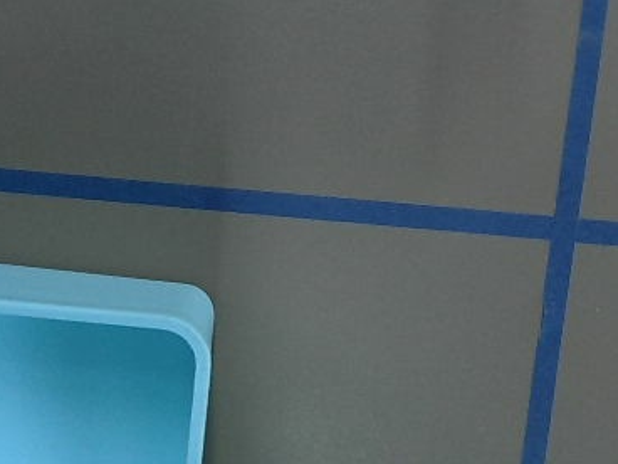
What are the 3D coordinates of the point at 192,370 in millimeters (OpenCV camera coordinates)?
(-51, 60, 333)

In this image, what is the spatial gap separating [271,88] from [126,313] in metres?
0.12

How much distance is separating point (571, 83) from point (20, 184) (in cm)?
23.7

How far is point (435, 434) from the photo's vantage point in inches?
13.63

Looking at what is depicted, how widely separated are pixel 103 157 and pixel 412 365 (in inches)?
6.36

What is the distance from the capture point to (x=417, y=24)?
12.84 inches

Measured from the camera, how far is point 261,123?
328mm

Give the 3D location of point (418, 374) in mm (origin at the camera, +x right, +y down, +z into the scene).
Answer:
(48, 62, 343)

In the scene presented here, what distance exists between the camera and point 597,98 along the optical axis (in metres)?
0.33

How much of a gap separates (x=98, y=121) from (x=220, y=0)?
7.3cm

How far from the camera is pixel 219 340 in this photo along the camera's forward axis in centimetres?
33.8

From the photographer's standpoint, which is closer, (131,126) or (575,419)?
(131,126)

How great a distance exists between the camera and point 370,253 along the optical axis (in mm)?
336

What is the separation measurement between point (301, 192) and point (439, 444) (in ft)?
0.42

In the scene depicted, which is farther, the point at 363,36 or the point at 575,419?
the point at 575,419

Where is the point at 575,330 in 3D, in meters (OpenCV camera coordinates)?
(0.115, 0.043, 0.343)

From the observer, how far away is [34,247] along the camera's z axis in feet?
1.08

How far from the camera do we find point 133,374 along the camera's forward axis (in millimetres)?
332

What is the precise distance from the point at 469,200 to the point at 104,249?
0.16 meters

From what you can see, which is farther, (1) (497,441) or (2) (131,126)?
(1) (497,441)

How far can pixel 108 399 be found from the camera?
1.091 ft
